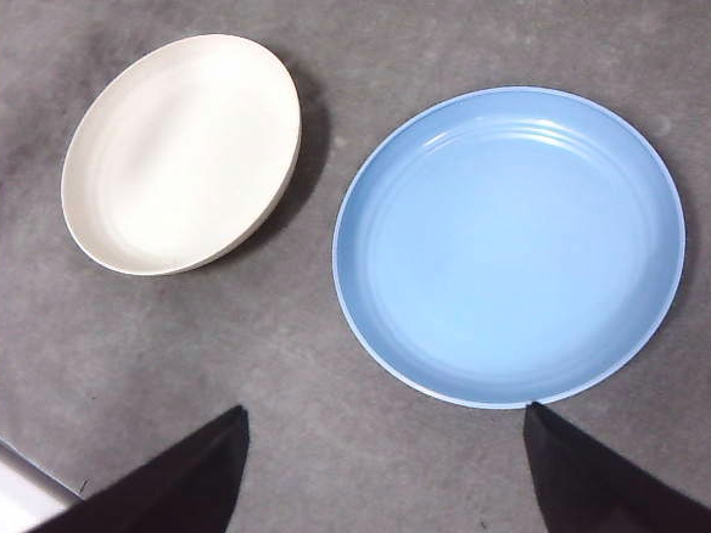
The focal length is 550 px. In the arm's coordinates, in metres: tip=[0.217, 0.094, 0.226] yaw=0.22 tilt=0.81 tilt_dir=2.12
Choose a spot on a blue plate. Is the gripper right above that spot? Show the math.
Blue plate: at (509, 242)
Going straight down, the gripper lands at: (502, 479)
Offset right in the picture: about 0.015 m
Offset up in the picture: about 0.136 m
Picture right, in the arm's axes = (cos(yaw), sin(yaw)) = (cos(0.22), sin(0.22)) = (0.976, 0.218)
Picture up, in the arm's axes = (-sin(yaw), cos(yaw)) = (-0.218, 0.976)
Move = offset right * picture right + offset up * picture up = 0.015 * (0.976, 0.218) + 0.136 * (-0.218, 0.976) = (-0.015, 0.136) m
Target = tip + move = (0.217, 0.094) + (-0.015, 0.136) = (0.202, 0.230) m
Distance to move = sqrt((-0.015)^2 + 0.136^2) = 0.137 m
Lined up (within 0.02 m)? 0.137 >= 0.02, so no
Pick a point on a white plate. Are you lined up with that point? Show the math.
White plate: at (183, 151)
Going straight down, the gripper lands at: (502, 479)
Offset right in the picture: about -0.228 m
Offset up in the picture: about 0.244 m
Picture right, in the arm's axes = (cos(yaw), sin(yaw)) = (cos(0.22), sin(0.22)) = (0.976, 0.218)
Picture up, in the arm's axes = (-sin(yaw), cos(yaw)) = (-0.218, 0.976)
Move = offset right * picture right + offset up * picture up = -0.228 * (0.976, 0.218) + 0.244 * (-0.218, 0.976) = (-0.276, 0.188) m
Target = tip + move = (0.217, 0.094) + (-0.276, 0.188) = (-0.059, 0.282) m
Distance to move = sqrt((-0.276)^2 + 0.188^2) = 0.334 m
Lined up (within 0.02 m)? 0.334 >= 0.02, so no
